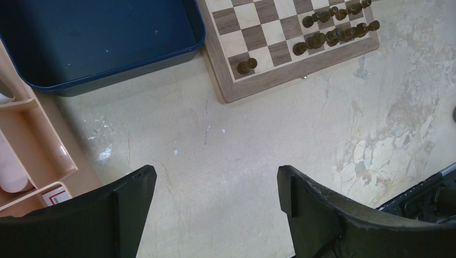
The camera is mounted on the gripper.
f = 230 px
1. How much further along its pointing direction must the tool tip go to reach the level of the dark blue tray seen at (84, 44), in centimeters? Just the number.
17.4
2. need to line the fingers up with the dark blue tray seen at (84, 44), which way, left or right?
left
